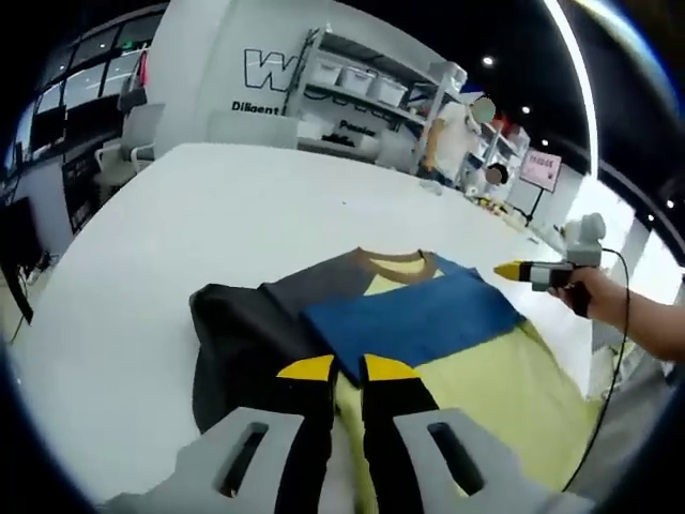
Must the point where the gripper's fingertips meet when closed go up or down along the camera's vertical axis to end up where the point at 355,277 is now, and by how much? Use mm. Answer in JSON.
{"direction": "up", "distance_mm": 27}

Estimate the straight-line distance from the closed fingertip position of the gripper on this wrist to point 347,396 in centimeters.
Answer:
4.0

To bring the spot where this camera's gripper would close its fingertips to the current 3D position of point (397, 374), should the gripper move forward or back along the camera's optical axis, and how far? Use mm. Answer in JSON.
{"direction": "back", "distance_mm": 38}

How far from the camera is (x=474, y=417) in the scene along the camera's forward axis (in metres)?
0.136

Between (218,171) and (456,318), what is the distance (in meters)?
0.545

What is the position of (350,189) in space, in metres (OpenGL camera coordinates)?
(0.008, 0.176, -0.571)

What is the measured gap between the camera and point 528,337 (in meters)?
0.245

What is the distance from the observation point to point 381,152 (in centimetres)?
210.7

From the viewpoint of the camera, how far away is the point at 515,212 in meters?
1.566

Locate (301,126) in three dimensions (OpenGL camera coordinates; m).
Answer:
(-0.404, 1.142, -1.737)

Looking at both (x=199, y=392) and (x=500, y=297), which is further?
(x=500, y=297)

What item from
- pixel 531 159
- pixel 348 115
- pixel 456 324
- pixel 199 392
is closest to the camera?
pixel 199 392

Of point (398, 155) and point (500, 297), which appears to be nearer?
point (500, 297)

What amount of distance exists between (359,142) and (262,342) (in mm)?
2431

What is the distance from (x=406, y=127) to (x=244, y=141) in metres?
2.580

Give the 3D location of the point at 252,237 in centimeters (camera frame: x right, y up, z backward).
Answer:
(-12.0, 2.5, -26.9)

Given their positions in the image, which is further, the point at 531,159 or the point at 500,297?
the point at 531,159

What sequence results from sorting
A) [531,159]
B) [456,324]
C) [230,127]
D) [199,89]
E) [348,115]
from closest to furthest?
[456,324] < [230,127] < [199,89] < [531,159] < [348,115]

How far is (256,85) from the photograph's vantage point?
171.6 cm

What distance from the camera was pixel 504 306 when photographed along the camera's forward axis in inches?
11.00

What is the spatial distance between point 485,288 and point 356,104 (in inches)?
108.22

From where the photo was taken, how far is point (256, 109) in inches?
74.61

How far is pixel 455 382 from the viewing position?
0.545 ft

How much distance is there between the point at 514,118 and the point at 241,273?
5474 mm

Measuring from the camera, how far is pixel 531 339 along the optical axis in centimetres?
24.2

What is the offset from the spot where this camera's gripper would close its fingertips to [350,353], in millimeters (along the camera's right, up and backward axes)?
(5, -22, -34)

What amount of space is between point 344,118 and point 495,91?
313.4 cm
